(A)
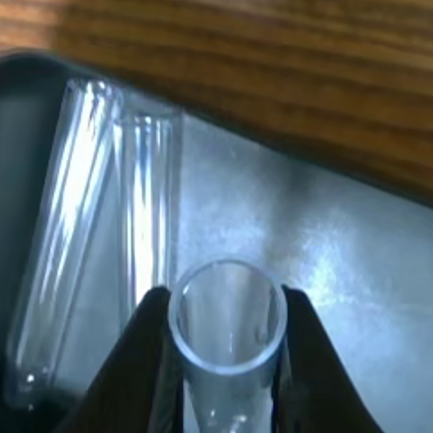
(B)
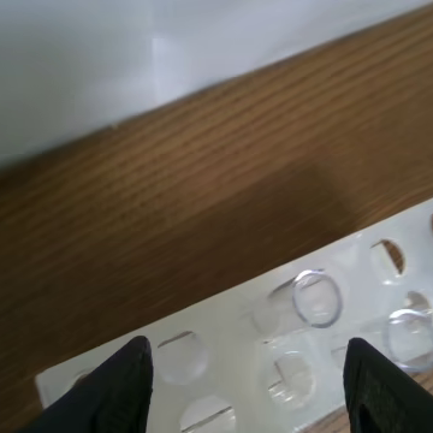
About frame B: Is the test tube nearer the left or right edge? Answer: Right
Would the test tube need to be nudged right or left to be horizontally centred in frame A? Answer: Right
